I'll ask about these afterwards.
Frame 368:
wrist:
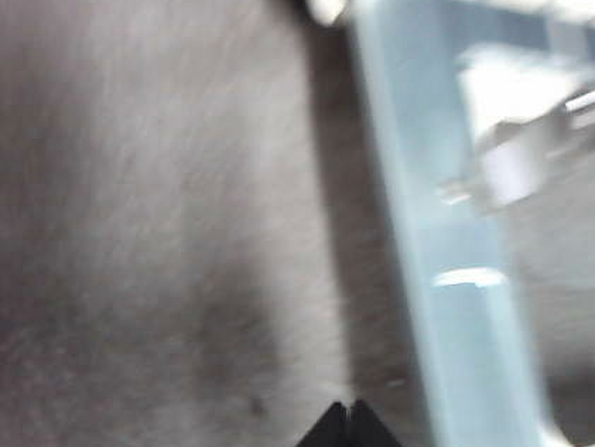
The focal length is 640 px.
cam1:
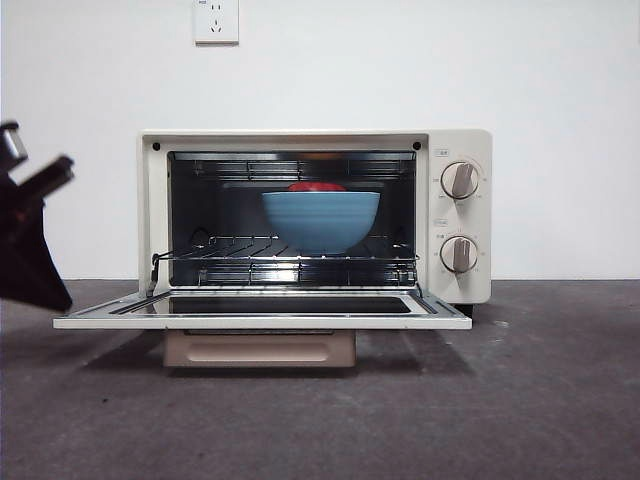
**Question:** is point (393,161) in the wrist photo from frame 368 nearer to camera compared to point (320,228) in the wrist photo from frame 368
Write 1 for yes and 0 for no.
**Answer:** 1

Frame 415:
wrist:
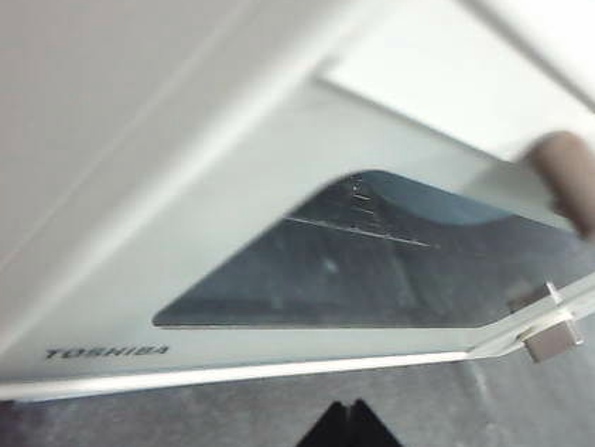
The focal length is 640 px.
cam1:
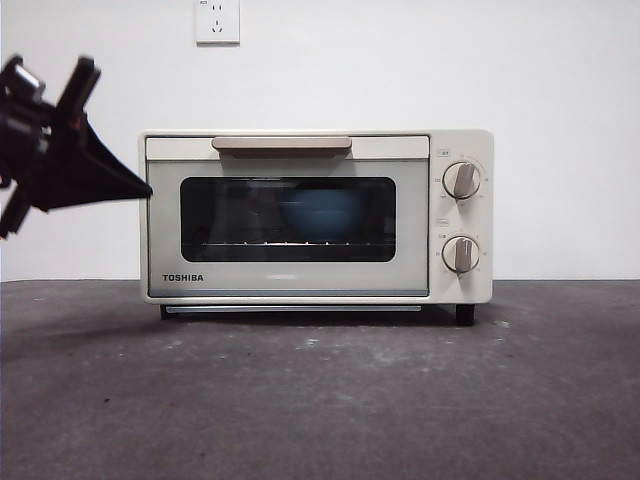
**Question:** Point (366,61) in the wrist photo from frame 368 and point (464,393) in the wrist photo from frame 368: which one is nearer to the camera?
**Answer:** point (464,393) in the wrist photo from frame 368

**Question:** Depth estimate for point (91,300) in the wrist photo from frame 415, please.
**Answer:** ~16.6cm

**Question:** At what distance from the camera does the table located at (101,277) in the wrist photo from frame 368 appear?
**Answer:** ~16.0cm

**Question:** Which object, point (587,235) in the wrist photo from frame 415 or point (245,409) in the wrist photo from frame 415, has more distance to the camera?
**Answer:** point (245,409) in the wrist photo from frame 415

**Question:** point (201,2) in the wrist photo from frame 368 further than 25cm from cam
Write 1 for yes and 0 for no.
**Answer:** 0

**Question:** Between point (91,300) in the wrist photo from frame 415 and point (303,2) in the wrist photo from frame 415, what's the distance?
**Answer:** ~10.0cm

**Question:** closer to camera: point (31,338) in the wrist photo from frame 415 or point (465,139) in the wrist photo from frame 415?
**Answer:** point (465,139) in the wrist photo from frame 415

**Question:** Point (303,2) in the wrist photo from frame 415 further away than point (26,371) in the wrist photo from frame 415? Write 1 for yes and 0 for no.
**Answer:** 0

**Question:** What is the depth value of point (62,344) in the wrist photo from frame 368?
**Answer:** ~15.1cm

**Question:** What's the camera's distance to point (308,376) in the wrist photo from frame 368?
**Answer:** ~17.3cm

